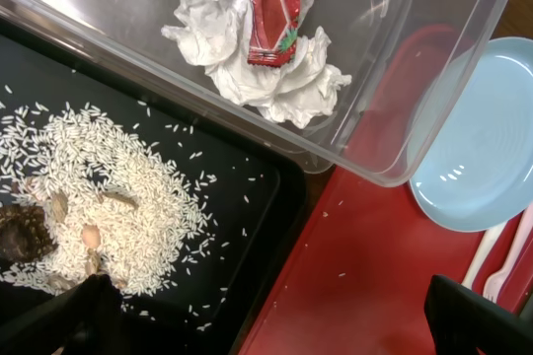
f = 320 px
> Follow the gripper's pointing line: does it get within 30 millimeters of the wrapper? Return a boolean.
False
> Distance the end effector must still advance to draw level with the wrapper?
~161 millimeters
